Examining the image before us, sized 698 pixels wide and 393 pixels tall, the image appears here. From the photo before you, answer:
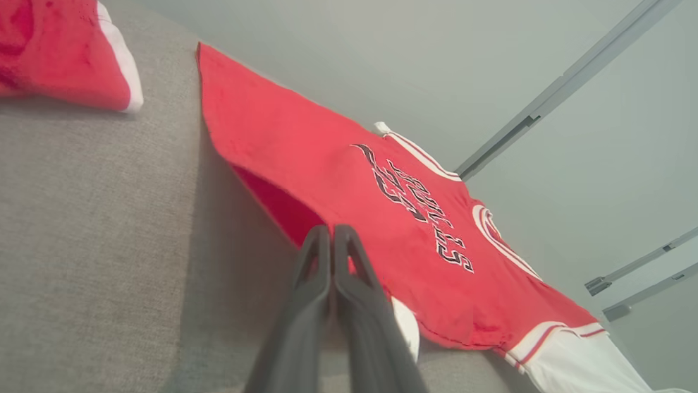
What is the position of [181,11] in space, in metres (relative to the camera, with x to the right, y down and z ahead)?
(-0.292, -0.324, 0.601)

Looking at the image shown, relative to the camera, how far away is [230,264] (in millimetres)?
193

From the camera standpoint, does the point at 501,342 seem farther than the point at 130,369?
Yes

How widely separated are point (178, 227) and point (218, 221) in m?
0.025

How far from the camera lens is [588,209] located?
3.594 feet

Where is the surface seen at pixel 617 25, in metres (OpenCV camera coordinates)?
(0.546, -0.348, 0.708)

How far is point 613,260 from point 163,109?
160.0 centimetres

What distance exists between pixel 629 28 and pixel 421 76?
43.2 centimetres

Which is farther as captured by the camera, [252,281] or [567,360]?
[567,360]

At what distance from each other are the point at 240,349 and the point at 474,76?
2.455ft

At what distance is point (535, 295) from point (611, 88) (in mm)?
686

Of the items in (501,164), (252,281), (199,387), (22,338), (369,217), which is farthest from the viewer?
(501,164)

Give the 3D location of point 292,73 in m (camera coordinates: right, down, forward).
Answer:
(-0.112, -0.247, 0.699)

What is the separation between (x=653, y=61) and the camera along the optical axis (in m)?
0.767

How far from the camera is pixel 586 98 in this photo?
0.822 meters

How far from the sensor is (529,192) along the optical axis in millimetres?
1022

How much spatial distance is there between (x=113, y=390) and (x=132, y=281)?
4.7 centimetres

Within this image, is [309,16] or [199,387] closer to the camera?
[199,387]

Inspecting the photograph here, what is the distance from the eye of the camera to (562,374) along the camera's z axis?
0.267m

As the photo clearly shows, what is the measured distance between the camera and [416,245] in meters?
0.297

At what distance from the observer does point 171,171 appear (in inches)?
8.19

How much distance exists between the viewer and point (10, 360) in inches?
4.48

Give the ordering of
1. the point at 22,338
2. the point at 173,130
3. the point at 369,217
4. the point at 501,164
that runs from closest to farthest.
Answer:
the point at 22,338 < the point at 173,130 < the point at 369,217 < the point at 501,164
